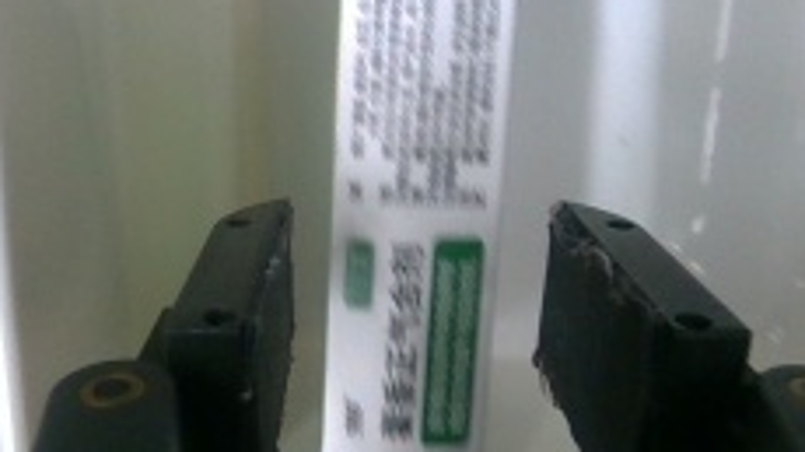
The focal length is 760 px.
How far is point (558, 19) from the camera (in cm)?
20.7
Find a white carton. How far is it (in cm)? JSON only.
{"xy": [428, 141], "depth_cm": 12.0}
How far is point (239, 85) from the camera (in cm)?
21.5
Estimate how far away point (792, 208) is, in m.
0.211
